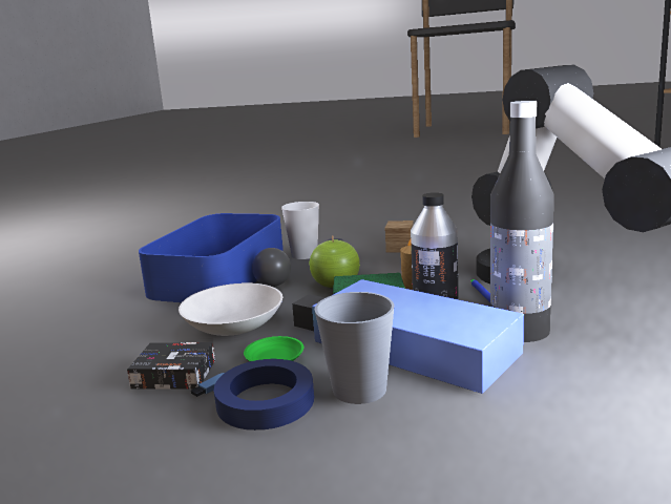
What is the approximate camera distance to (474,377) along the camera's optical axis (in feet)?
2.248

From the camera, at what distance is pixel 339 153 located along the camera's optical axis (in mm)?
2405

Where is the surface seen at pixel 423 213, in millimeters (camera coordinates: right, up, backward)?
(126, 55, -871)

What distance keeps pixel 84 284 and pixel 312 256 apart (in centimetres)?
45.0

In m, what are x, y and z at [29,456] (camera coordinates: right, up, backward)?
(-0.315, -0.211, -0.622)

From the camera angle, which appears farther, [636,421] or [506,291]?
[506,291]

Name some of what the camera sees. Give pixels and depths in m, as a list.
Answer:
- cup [301,228]: 1.148 m
- block [397,234]: 1.166 m
- bin [207,240]: 1.229 m
- box [171,365]: 0.732 m

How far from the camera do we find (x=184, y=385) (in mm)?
730

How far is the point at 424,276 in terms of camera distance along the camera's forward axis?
0.879m

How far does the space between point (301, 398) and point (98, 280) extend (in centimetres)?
63.6

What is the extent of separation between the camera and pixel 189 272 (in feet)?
3.198

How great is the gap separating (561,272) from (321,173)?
3.684 ft

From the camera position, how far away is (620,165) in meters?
0.682

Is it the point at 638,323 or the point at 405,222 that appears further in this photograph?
the point at 405,222

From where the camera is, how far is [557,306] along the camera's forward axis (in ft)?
2.937

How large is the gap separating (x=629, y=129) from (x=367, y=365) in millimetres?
424

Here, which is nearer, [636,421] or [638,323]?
[636,421]

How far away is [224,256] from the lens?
969 millimetres
